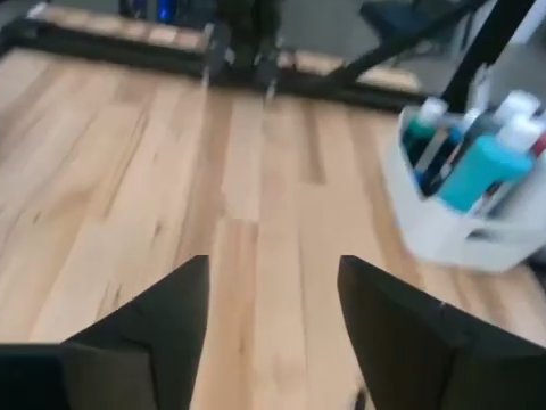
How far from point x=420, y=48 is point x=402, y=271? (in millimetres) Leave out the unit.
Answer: 2015
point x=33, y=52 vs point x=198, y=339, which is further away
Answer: point x=33, y=52
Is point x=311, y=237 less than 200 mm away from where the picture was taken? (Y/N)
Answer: N
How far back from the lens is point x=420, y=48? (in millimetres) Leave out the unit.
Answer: 2063
